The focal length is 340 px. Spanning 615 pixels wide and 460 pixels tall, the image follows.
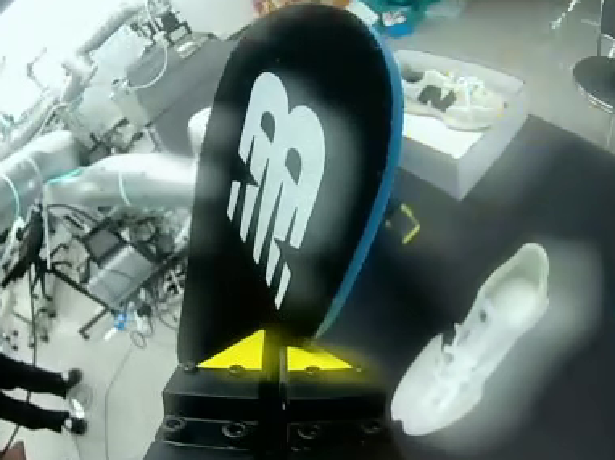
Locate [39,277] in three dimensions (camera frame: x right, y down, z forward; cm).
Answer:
(-248.6, 49.7, 244.1)

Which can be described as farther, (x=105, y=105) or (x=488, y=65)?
(x=105, y=105)

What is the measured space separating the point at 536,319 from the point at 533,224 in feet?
0.56

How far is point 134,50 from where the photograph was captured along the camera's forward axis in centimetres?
337.5

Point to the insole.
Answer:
(292, 166)

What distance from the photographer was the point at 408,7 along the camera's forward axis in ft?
8.47

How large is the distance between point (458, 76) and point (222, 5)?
4.51 metres

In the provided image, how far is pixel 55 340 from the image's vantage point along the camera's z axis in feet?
6.82

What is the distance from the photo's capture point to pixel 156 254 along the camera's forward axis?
196.7 cm

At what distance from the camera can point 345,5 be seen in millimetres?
2872

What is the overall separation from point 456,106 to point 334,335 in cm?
52.9

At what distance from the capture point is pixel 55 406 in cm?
160.4

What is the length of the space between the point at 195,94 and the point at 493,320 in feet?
5.17

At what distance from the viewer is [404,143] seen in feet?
2.00

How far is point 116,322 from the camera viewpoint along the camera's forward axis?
186.1cm

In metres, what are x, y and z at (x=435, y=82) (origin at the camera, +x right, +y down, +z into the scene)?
(0.290, -0.320, 0.668)

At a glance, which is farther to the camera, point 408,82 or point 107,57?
point 107,57

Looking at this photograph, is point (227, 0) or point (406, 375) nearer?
point (406, 375)
